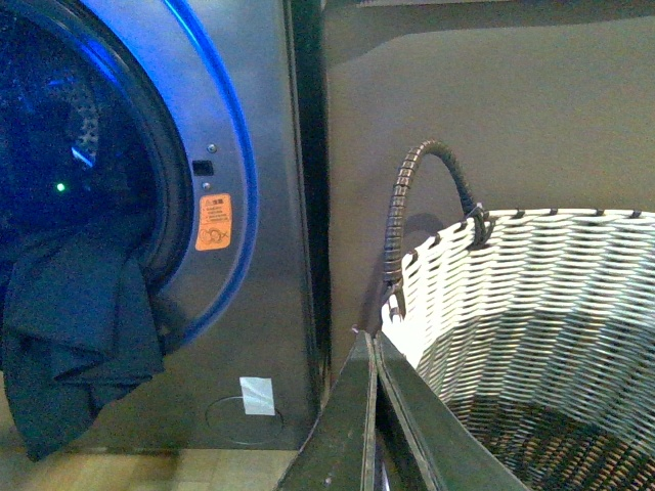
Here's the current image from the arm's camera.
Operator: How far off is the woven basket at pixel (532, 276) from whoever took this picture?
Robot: 0.423 metres.
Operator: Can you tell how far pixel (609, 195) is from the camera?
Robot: 0.397 metres.
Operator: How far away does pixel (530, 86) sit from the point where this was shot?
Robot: 0.351 metres.
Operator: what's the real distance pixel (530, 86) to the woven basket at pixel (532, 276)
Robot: 0.189 metres.
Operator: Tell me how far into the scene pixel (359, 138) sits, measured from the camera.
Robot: 0.388 metres.
